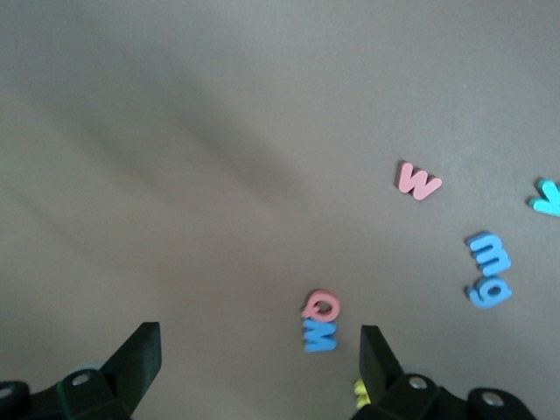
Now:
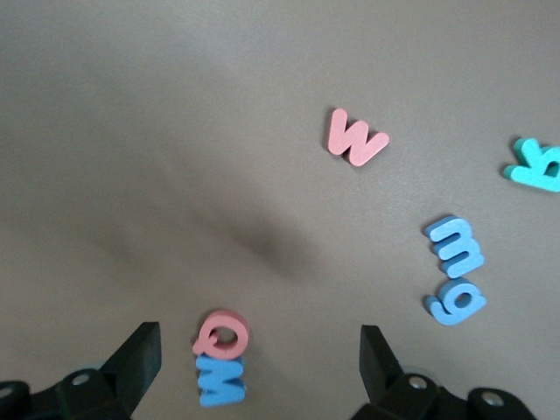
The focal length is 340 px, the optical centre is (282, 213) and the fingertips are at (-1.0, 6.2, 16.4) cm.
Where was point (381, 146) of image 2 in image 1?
[436, 187]
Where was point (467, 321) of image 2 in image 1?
[497, 307]
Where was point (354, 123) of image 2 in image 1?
[417, 172]
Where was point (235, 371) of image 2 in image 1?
[330, 330]
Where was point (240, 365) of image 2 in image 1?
[333, 326]
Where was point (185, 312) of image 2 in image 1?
[297, 290]
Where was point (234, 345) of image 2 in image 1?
[330, 313]
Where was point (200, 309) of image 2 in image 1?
[308, 288]
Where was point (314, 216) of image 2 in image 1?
[387, 231]
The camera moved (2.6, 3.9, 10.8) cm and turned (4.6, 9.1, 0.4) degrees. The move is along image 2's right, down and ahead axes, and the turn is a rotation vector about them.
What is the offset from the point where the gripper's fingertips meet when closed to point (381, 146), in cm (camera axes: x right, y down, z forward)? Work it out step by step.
Same point in image 1: (436, 187)
Lens distortion: small
Without the rotation = (436, 187) rotated by (-4.6, -9.1, -0.4) degrees = (374, 214)
Parallax in y = 214 - 146 = 68 px
Pixels from centre = 214 - 213 = 1 px
Depth = (focal length × move down - pixels from centre × move ahead) / parallax = (340 × 3.9 - 1 × 10.8) / 68 = (1326 - 10.8) / 68 = 1315.2 / 68 = 19.3 cm
Right of the camera = (x - centre x) × depth / focal length = (381 - 282) × 19.3 / 340 = 5.6 cm
Down from the camera = (y - centre y) × depth / focal length = (146 - 213) × 19.3 / 340 = -3.8 cm
From the fingertips = (right, down, depth) - fingertips = (5.6, -3.8, 19.3) - (-1.0, 6.2, 16.4) = (6.6, -10.0, 2.9) cm
Would the fingertips close on that exact spot? no
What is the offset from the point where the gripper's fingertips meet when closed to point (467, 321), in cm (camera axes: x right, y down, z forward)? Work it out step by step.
Same point in image 1: (497, 307)
Lens distortion: small
Without the rotation = (497, 307) rotated by (-4.6, -9.1, -0.4) degrees = (433, 327)
Parallax in x = 433 - 467 = -34 px
Pixels from centre = 433 - 282 = 151 px
Depth = (focal length × move right - pixels from centre × move ahead) / parallax = (340 × 2.6 - 151 × 10.8) / (-34) = (884 - 1630.8) / (-34) = -746.8 / (-34) = 22.0 cm
Right of the camera = (x - centre x) × depth / focal length = (467 - 282) × 22.0 / 340 = 12.0 cm
Down from the camera = (y - centre y) × depth / focal length = (321 - 213) × 22.0 / 340 = 7.0 cm
From the fingertips = (right, down, depth) - fingertips = (12.0, 7.0, 22.0) - (-1.0, 6.2, 16.4) = (13.0, 0.8, 5.6) cm
Would the fingertips close on that exact spot? no
